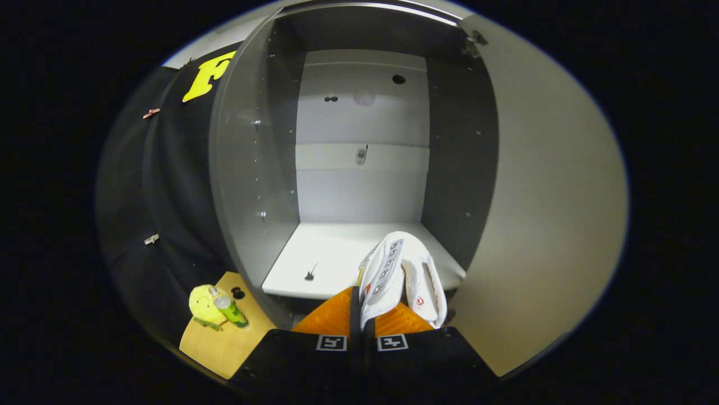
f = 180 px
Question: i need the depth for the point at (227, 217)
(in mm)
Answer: Looks like 164 mm.

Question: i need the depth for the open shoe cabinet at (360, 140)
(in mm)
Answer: Looks like 419 mm.

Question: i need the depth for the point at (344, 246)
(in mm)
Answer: Looks like 365 mm.

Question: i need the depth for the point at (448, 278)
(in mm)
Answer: Looks like 258 mm.

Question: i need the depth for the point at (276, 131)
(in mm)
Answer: Looks like 288 mm.

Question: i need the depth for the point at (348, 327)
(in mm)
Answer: Looks like 83 mm.

